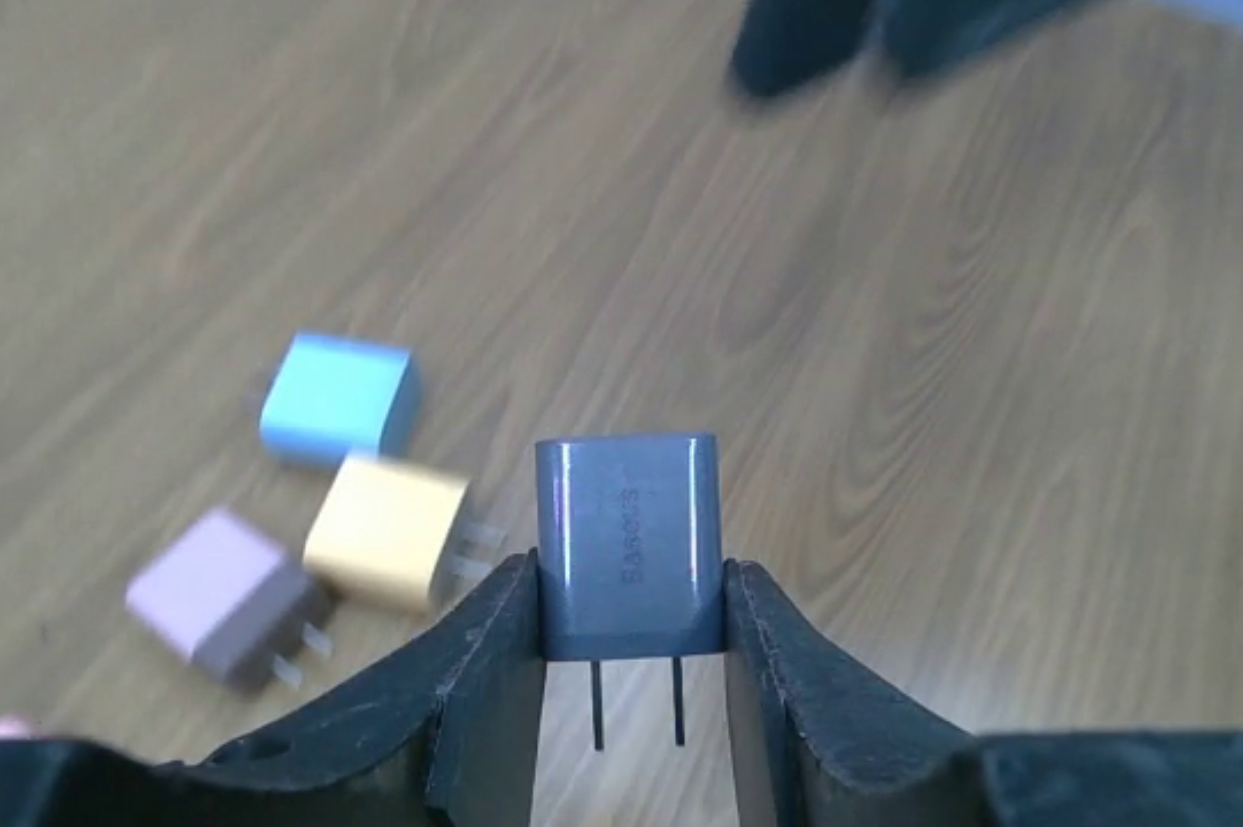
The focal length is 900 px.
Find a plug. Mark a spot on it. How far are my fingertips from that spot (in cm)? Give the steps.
Where the fingertips would meet: at (637, 575), depth ~ 14.9 cm
Plug: at (224, 596), depth ~ 27.1 cm
Forward = object depth - fingertip depth = 27.1 - 14.9 = 12.2 cm
Right of the fingertips ~ -13.0 cm
Down from the fingertips ~ 2.0 cm
Straight-line distance = sqrt(forward**2 + right**2 + down**2) = sqrt(12.2**2 + (-13.0)**2 + 2.0**2) = 17.9 cm
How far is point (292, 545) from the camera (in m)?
0.308
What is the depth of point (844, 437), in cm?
35.3
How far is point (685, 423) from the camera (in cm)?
34.9
